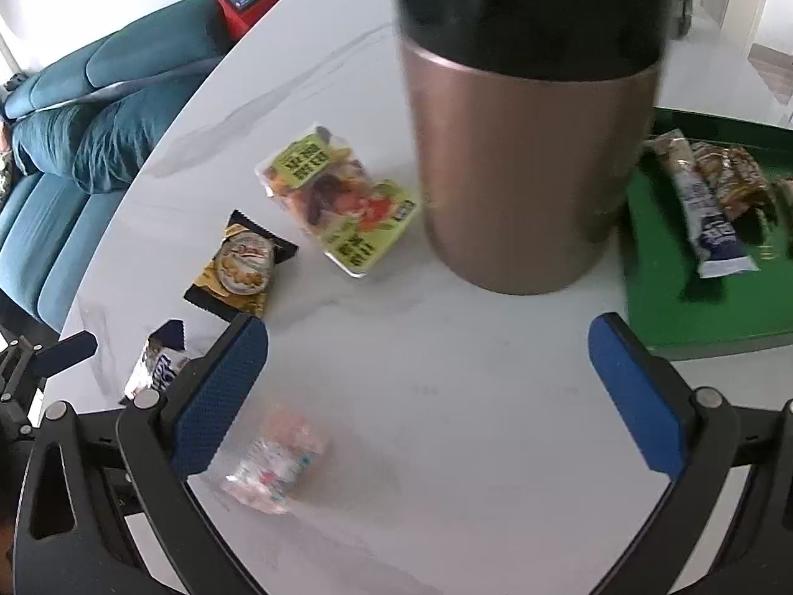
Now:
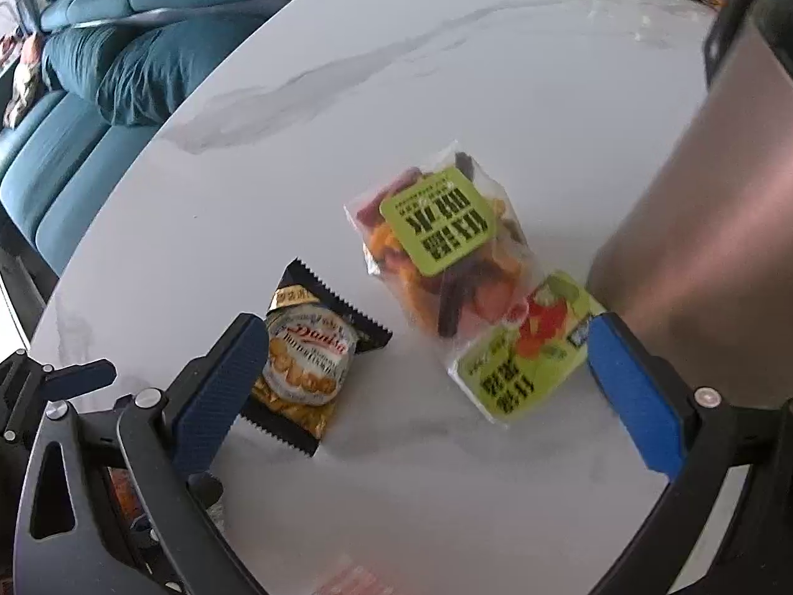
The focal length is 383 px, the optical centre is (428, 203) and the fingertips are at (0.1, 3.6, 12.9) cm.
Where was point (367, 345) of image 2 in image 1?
[282, 255]
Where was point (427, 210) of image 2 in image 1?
[297, 158]
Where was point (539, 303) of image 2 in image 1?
[372, 200]
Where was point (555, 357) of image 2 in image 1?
[386, 229]
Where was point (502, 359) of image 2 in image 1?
[350, 234]
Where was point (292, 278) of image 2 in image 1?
[233, 221]
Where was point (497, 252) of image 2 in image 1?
[338, 172]
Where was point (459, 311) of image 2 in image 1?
[320, 210]
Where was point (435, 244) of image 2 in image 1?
[300, 173]
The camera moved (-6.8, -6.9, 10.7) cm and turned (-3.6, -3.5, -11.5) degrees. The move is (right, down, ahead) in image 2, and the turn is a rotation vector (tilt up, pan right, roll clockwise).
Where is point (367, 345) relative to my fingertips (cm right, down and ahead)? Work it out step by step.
Same point in image 1: (282, 255)
Lens distortion: small
Without the rotation = (282, 255) rotated by (3.6, 3.5, 11.5) degrees = (304, 203)
Parallax in y = 203 - 345 = -142 px
Pixels from centre = 203 - 203 = 0 px
Depth = (focal length * move down - pixels from centre * move ahead) / parallax = (383 * (-6.9) - 0 * 10.7) / (-142) = (-2642.7 - 0) / (-142) = -2642.7 / (-142) = 18.6 cm
Right of the camera ~ -3.1 cm
Down from the camera ~ 7.3 cm
From the fingertips = (right, down, depth) - fingertips = (-3.1, 7.3, 18.6) - (0.1, 3.6, 12.9) = (-3.2, 3.7, 5.7) cm
Is that point where the fingertips would close? no
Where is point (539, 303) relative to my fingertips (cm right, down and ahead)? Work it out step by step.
Same point in image 1: (372, 200)
Lens distortion: small
Without the rotation = (372, 200) rotated by (3.6, 3.5, 11.5) degrees = (400, 167)
Parallax in x = 400 - 539 = -139 px
Pixels from centre = 400 - 428 = -28 px
Depth = (focal length * move right - pixels from centre * move ahead) / parallax = (383 * (-6.8) - (-28) * 10.7) / (-139) = (-2604.4 - (-299.6)) / (-139) = -2304.8 / (-139) = 16.6 cm
Right of the camera ~ 5.0 cm
Down from the camera ~ 4.6 cm
From the fingertips = (right, down, depth) - fingertips = (5.0, 4.6, 16.6) - (0.1, 3.6, 12.9) = (4.9, 1.0, 3.7) cm
Is that point where the fingertips would close? no
